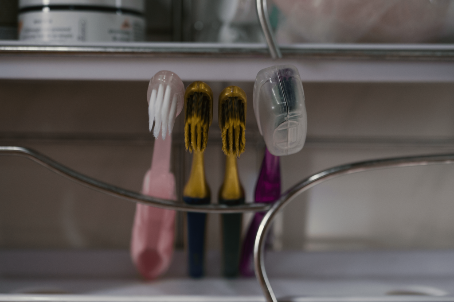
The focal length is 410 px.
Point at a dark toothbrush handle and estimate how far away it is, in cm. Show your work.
Location: (196, 238)
Edge pixels: (195, 277), (196, 199)
Apparent size = sqrt((196 - 195)^2 + (277 - 199)^2) = 78 px
Physical size ≈ 5.3 cm
Depth = focal length * physical size / apparent size = 410 * 5.3 / 78 = 27.9 cm
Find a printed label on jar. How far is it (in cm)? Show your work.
Location: (80, 26)
Edge pixels: (19, 25), (144, 28)
Apparent size = sqrt((144 - 19)^2 + (28 - 25)^2) = 125 px
Physical size ≈ 7.2 cm
Depth = focal length * physical size / apparent size = 410 * 7.2 / 125 = 23.6 cm
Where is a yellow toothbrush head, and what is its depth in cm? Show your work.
Location: (232, 119)
Edge pixels: (232, 86), (233, 154)
Apparent size = sqrt((233 - 232)^2 + (154 - 86)^2) = 68 px
Physical size ≈ 3.3 cm
Depth = focal length * physical size / apparent size = 410 * 3.3 / 68 = 19.9 cm
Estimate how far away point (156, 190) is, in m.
0.265
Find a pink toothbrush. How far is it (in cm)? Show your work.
Location: (158, 181)
Edge pixels: (149, 277), (167, 72)
Apparent size = sqrt((167 - 149)^2 + (277 - 72)^2) = 206 px
Physical size ≈ 13.2 cm
Depth = focal length * physical size / apparent size = 410 * 13.2 / 206 = 26.3 cm
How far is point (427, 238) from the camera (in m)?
0.364
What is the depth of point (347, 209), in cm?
36.0
